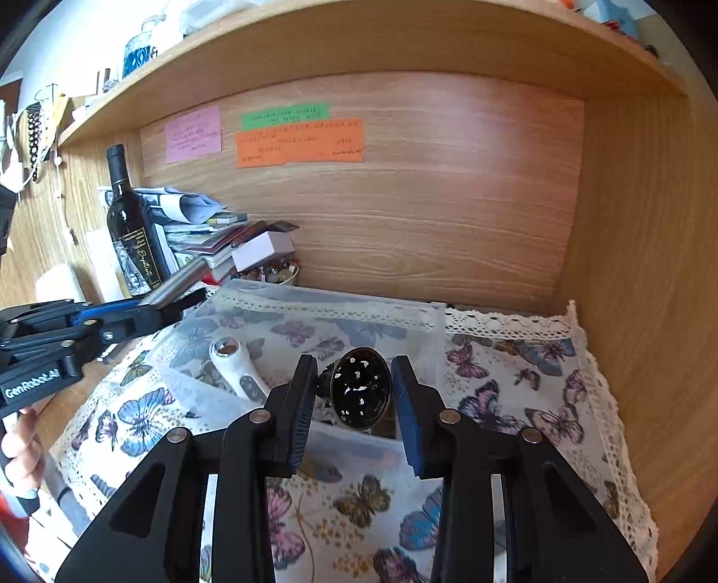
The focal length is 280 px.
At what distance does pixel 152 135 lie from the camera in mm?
376

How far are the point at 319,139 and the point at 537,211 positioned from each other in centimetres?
32.5

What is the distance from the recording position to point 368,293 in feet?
1.481

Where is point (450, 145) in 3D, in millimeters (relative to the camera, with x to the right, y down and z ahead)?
(129, -199, 308)

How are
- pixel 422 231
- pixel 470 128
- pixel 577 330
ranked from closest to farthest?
pixel 577 330 < pixel 470 128 < pixel 422 231

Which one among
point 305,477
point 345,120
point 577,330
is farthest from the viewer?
point 345,120

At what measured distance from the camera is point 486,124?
0.911ft

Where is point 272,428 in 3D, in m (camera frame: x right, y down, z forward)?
(-0.024, 0.039, 0.074)

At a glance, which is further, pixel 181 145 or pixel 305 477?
pixel 181 145

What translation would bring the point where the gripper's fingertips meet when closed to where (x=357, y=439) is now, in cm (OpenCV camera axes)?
(0.2, 4.9, 2.3)

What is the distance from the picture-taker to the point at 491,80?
0.787 feet

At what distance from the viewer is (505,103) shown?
0.828 feet

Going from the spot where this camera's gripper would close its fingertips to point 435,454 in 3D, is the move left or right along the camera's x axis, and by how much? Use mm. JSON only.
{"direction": "right", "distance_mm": 22}

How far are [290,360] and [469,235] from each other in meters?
0.292

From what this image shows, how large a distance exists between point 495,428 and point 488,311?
0.545ft

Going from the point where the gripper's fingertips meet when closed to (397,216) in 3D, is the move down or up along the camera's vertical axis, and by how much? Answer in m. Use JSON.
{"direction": "up", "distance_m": 0.151}

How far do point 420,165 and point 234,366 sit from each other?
33.2 cm

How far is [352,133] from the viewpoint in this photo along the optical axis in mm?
330

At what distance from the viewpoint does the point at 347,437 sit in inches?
6.06

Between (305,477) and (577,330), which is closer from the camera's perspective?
(305,477)

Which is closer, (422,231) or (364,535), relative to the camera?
(364,535)

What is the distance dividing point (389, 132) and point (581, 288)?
0.331 meters

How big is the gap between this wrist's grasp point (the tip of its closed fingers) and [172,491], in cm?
9.7

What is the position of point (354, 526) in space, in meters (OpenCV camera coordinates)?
(0.002, 0.168, 0.153)

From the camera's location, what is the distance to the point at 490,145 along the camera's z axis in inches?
11.46

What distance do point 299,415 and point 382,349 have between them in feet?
0.807

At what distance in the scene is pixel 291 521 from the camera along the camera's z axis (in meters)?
0.154
